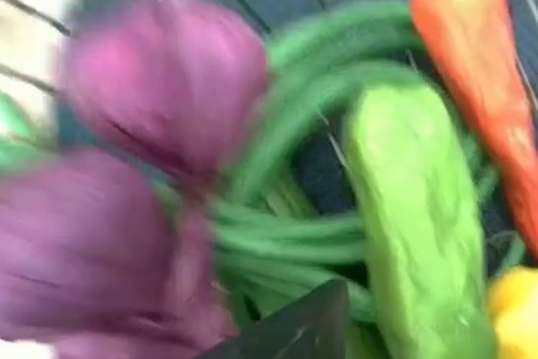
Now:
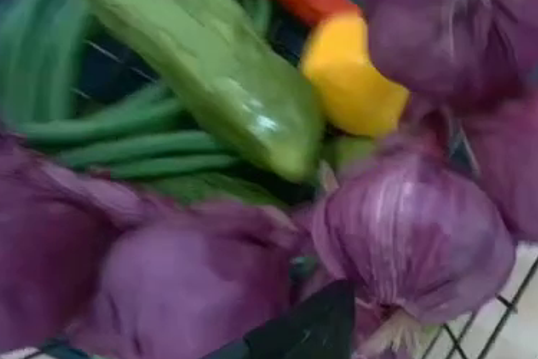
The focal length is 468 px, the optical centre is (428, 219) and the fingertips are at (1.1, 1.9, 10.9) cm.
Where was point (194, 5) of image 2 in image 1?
[443, 218]
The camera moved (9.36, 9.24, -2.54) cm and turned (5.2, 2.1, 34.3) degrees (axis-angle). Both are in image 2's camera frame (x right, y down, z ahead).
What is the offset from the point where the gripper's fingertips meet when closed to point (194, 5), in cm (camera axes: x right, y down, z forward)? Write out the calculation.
Same point in image 1: (443, 218)
Lens distortion: small
Corrected for the turn = (443, 218) rotated by (-5.2, -2.1, -34.3) degrees = (436, 255)
Shift in y = 255 - 5 = 250 px
Pixels from centre = 255 - 219 = 36 px
Depth = (focal length * move down - pixels from centre * move ahead) / shift = (468 * 9.24 - 36 * (-2.54)) / 250 = (4324.32 - (-91.44)) / 250 = 4415.76 / 250 = 17.7 cm
Right of the camera = (x - centre x) * depth / focal length = (194 - 428) * 17.7 / 468 = -8.8 cm
Down from the camera = (y - centre y) * depth / focal length = (5 - 219) * 17.7 / 468 = -8.1 cm
From the fingertips = (right, down, depth) - fingertips = (-8.8, -8.1, 17.7) - (1.1, 1.9, 10.9) = (-9.9, -10.0, 6.8) cm
Between the fingers? no
